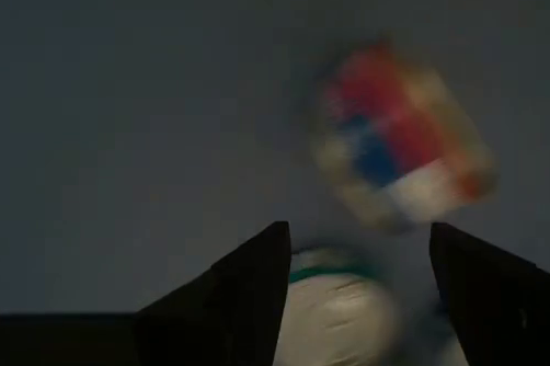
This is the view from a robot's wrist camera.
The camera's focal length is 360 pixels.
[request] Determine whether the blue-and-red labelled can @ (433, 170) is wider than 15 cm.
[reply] No
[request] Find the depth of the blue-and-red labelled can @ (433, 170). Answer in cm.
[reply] Close to 14.0 cm.
